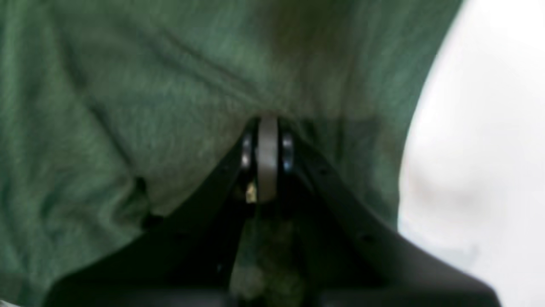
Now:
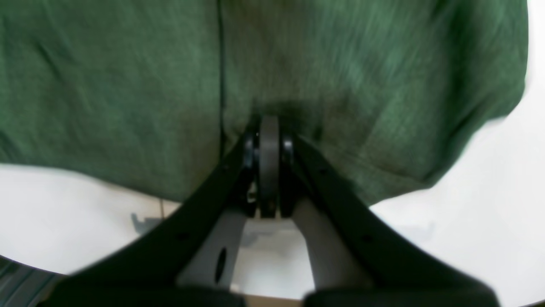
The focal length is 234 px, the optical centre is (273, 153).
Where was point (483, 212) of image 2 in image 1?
hidden
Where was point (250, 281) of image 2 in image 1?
out of view
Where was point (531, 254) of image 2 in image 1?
out of view
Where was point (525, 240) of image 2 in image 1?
out of view
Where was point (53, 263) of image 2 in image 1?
out of view
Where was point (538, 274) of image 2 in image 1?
out of view
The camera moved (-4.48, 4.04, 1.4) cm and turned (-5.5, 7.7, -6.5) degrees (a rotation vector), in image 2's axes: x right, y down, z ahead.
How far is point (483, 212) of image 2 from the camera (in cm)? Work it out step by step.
In image 1: hidden, so can't triangulate
Estimated depth ≈ 13.0 cm
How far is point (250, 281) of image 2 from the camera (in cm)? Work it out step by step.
In image 1: out of view, so can't triangulate
Estimated depth ≈ 15.5 cm
